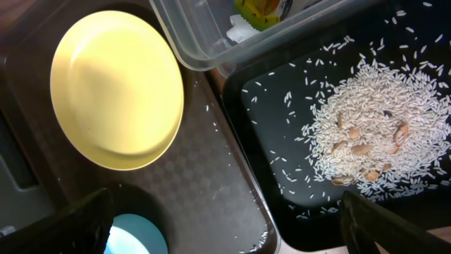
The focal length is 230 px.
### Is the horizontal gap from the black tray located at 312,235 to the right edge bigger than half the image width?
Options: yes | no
no

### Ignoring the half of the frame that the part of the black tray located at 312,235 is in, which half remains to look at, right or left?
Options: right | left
left

